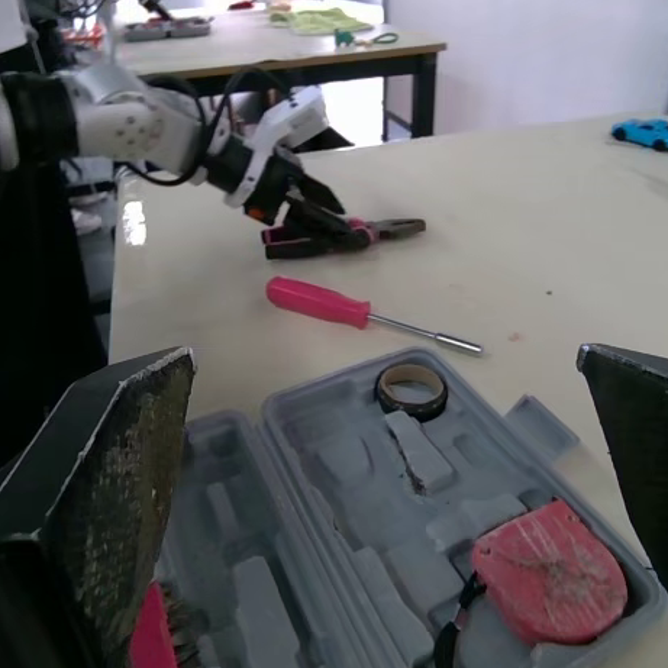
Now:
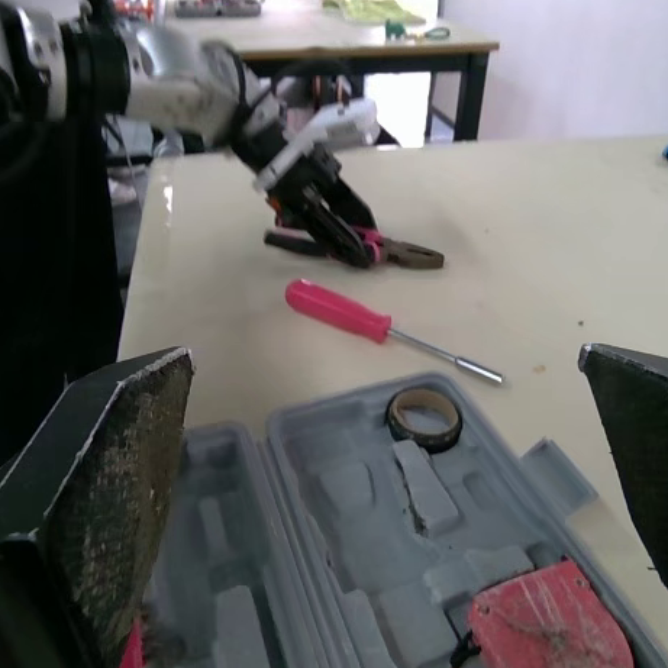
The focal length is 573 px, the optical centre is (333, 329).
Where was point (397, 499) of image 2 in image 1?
[394, 465]
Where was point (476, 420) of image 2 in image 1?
[460, 387]
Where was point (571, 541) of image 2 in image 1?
[559, 483]
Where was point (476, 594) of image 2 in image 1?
[476, 539]
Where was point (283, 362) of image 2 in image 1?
[271, 355]
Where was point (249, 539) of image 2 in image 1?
[258, 516]
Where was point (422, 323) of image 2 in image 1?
[399, 307]
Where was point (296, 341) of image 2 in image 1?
[281, 334]
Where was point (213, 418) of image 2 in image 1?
[212, 408]
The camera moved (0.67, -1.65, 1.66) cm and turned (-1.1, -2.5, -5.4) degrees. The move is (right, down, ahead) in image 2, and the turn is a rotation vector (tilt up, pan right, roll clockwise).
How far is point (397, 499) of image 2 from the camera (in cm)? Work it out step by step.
Match in image 1: (394, 465)
Lens distortion: small
With the camera's turn undone = (394, 465) rotated by (1.1, 2.5, 5.4) degrees = (406, 460)
Shift in y = 460 - 499 = -39 px
Pixels from centre = 460 - 329 = 131 px
Depth = (focal length × move down - pixels from centre × move ahead) / shift = (573 × (-1.65) - 131 × 1.66) / (-39) = (-945.45 - 217.46) / (-39) = -1162.91 / (-39) = 29.8 cm
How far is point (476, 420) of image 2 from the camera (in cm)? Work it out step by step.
Match in image 1: (460, 387)
Lens distortion: small
With the camera's turn undone = (460, 387) rotated by (1.1, 2.5, 5.4) degrees = (481, 389)
Shift in y = 389 - 420 = -31 px
Pixels from centre = 389 - 329 = 60 px
Depth = (focal length × move down - pixels from centre × move ahead) / shift = (573 × (-1.65) - 60 × 1.66) / (-31) = (-945.45 - 99.6) / (-31) = -1045.05 / (-31) = 33.7 cm
